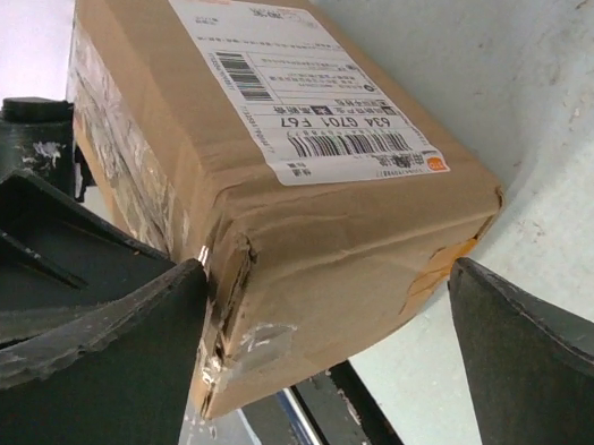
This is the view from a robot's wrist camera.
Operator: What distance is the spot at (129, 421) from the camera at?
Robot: That's 92 millimetres.
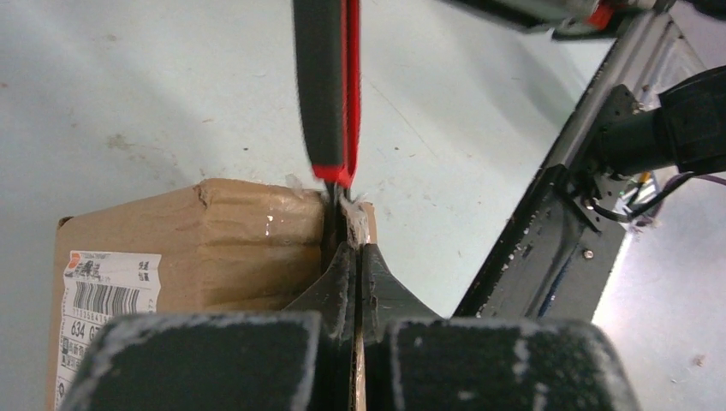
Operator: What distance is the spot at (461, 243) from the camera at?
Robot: That's 327 millimetres.
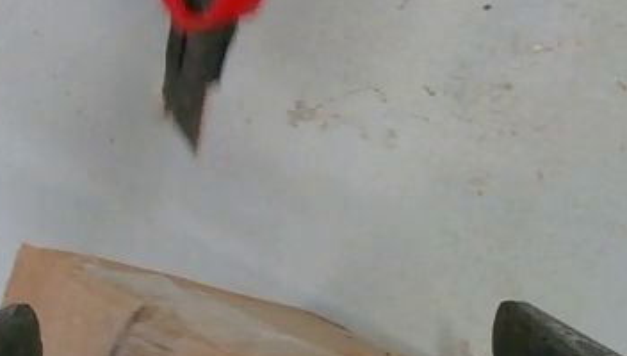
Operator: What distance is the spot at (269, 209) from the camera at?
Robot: That's 293 millimetres.
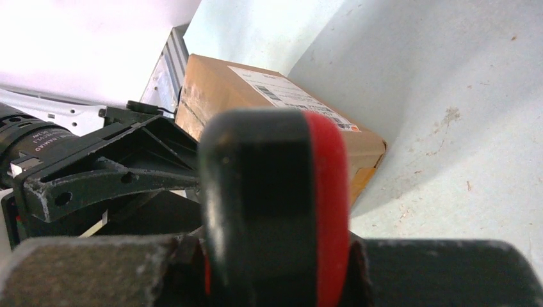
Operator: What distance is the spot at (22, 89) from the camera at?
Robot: That's 633 millimetres.
